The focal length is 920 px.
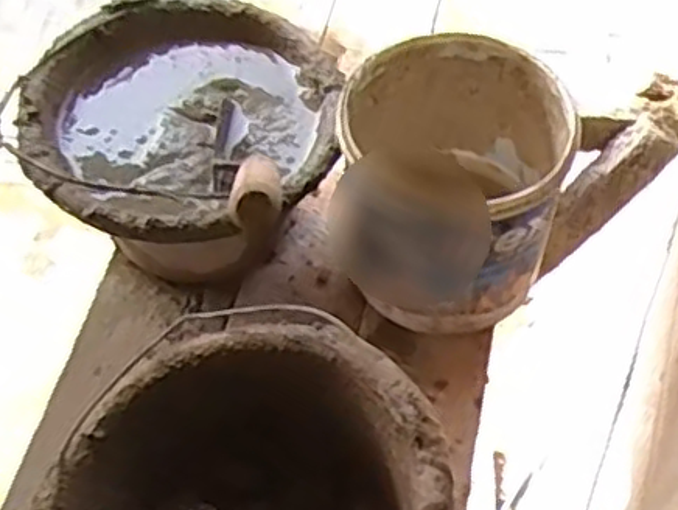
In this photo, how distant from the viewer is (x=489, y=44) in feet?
2.515

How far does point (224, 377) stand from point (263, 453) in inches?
3.06

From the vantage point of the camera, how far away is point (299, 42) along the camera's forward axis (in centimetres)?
78.9

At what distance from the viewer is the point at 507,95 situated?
774 millimetres

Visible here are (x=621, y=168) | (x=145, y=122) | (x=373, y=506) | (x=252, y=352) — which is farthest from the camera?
(x=621, y=168)

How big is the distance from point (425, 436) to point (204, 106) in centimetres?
36.8

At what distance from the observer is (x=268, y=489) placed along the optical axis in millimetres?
690

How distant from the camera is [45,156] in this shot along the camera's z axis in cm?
71.5

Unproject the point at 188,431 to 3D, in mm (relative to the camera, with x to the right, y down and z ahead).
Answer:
(-103, 122, 648)

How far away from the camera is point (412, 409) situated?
55.4cm

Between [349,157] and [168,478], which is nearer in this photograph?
[168,478]

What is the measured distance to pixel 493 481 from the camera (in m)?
2.749

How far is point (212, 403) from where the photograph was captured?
25.32 inches

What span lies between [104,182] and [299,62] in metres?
0.199

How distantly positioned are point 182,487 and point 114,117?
316 mm

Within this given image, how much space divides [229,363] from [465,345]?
243 millimetres

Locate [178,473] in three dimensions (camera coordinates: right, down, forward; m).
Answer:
(-0.112, 0.154, 0.658)

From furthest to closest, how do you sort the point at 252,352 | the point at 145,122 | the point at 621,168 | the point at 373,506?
the point at 621,168 > the point at 145,122 > the point at 373,506 > the point at 252,352

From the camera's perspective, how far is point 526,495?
2.751 metres

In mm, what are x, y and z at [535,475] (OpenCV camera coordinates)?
(609, 682, 2812)

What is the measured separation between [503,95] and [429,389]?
259 millimetres

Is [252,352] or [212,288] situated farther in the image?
[212,288]

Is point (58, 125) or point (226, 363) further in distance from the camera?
point (58, 125)
